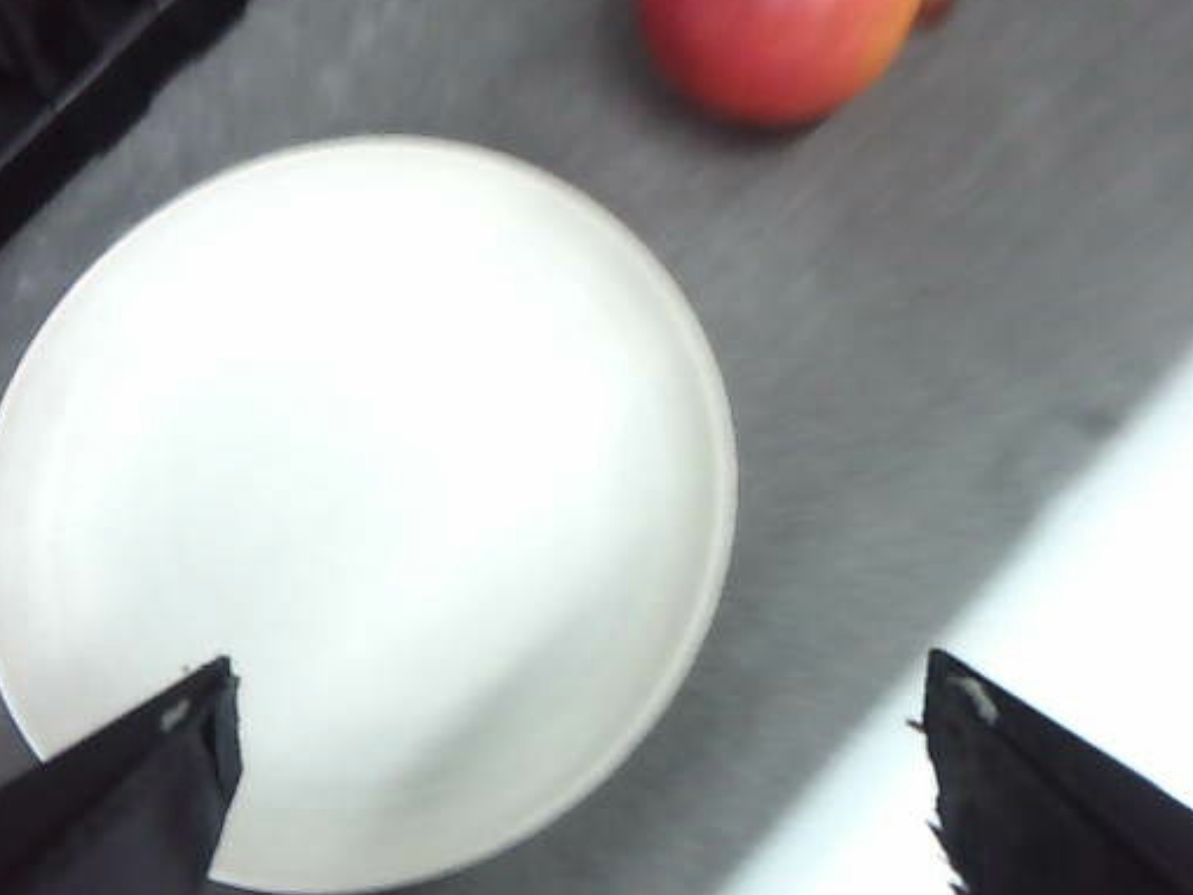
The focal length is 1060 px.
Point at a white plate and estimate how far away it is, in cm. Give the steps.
Pixel: (369, 432)
Endpoints: (64, 302), (658, 716)
Span in the image = √((658 − 64)² + (716 − 302)²) = 724 px
Real span ≈ 20.5 cm
Distance = focal length × real span ÷ span in the image = 1060 × 20.5 ÷ 724 = 30.0 cm
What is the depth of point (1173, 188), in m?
0.32
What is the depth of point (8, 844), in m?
0.08
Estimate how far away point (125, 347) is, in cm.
31.5
